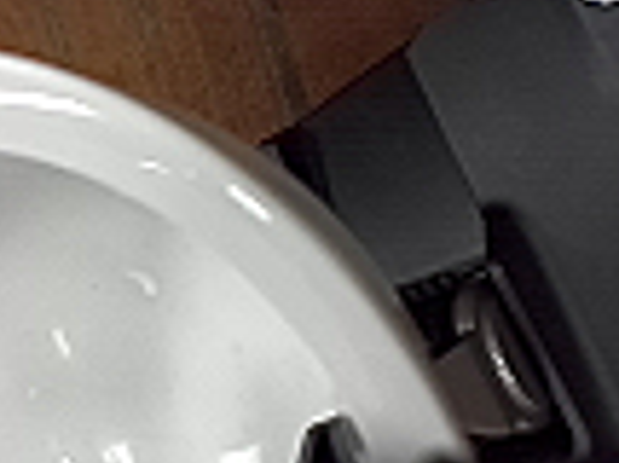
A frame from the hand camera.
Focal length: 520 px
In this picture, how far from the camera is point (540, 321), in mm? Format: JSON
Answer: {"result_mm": 426}
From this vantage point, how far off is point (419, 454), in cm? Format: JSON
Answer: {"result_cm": 10.4}
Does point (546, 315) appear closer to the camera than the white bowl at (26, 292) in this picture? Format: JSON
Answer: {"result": false}
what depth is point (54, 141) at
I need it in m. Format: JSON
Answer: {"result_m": 0.105}
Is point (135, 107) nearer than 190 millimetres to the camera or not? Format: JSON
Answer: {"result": true}
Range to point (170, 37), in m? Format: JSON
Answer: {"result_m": 1.017}
